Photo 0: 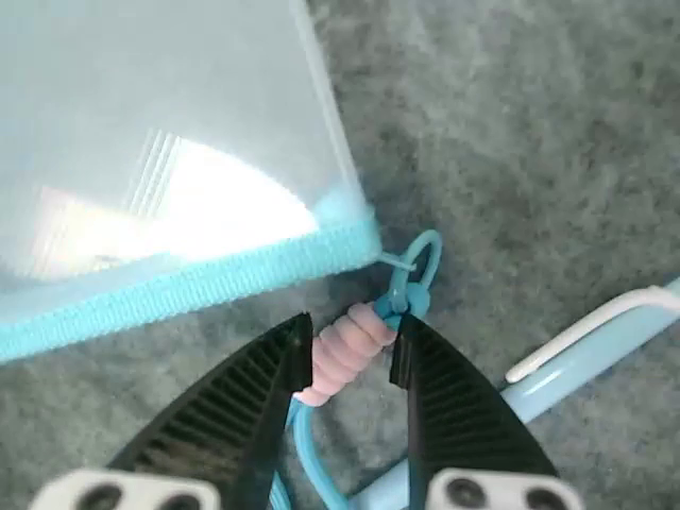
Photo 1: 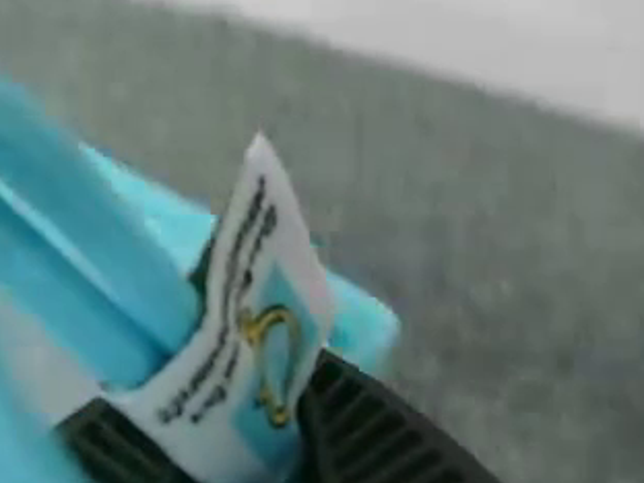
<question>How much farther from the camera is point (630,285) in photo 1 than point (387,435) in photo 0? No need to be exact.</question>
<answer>25 centimetres</answer>
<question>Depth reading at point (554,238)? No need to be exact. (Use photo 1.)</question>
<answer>41 centimetres</answer>
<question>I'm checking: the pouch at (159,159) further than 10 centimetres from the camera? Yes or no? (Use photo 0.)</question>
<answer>yes</answer>
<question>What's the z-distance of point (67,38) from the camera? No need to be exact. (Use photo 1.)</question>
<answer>45 centimetres</answer>
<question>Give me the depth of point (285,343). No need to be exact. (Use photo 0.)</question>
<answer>12 centimetres</answer>
